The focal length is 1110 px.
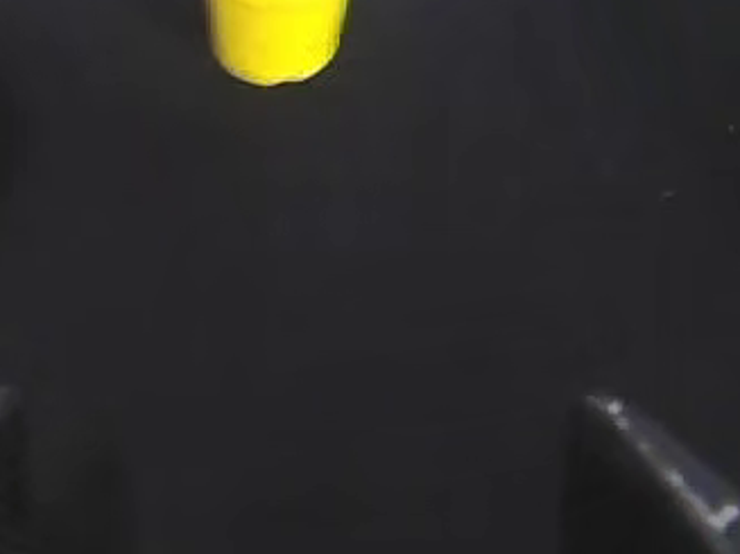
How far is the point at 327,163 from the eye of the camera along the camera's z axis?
16.17 inches

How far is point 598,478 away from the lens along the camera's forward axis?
0.350 feet

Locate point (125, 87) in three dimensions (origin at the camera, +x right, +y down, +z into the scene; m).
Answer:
(-0.094, -0.073, 0.418)

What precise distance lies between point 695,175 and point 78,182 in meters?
0.23

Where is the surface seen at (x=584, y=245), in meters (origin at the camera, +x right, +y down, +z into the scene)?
(0.076, -0.012, 0.406)

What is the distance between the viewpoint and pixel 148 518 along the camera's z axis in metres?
0.34

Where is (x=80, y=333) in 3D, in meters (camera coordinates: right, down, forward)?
(-0.097, 0.019, 0.368)

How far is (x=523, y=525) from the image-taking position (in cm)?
35.5

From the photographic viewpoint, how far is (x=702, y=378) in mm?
386

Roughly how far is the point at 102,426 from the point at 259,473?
0.05 metres

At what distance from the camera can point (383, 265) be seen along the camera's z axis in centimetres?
39.3

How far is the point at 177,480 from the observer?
1.143 ft

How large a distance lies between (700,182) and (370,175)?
12.2cm

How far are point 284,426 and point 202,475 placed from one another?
30mm

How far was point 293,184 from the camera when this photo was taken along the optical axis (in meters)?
0.41

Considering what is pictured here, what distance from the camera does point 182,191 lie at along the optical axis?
15.67 inches

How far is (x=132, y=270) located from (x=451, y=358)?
11.3 cm

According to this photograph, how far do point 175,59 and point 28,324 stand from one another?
0.12m
